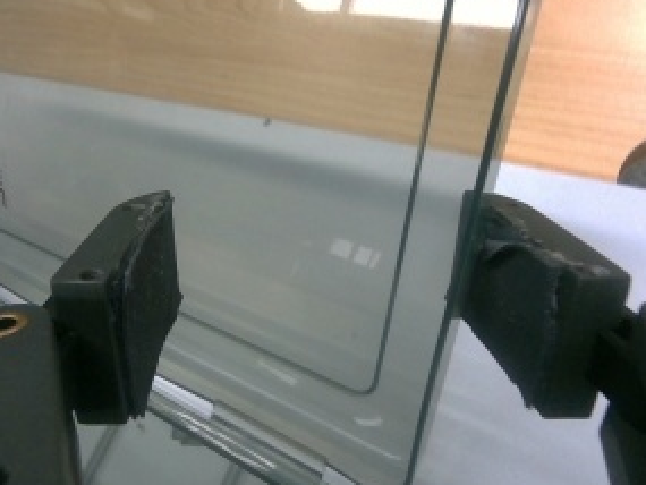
**Question:** distance from camera to the surface at (536, 377)? Answer in a sentence.
**Answer:** The z-distance from the camera to the surface at (536, 377) is 3.2 inches.

**Question:** How far away from the viewer does the surface at (551, 445) sit? Answer in a sentence.
**Answer:** The estimated depth of the surface at (551, 445) from the camera is 5.3 inches.

**Question:** Range to the surface at (549, 157)? Answer in a sentence.
**Answer:** Looking through the camera, the surface at (549, 157) is about 7.5 inches away.

**Question:** Out of the surface at (236, 468) and the surface at (60, 322), which one is the farther away? Answer in a sentence.
**Answer:** Between the surface at (236, 468) and the surface at (60, 322), the one lying at greater depth is the surface at (236, 468).

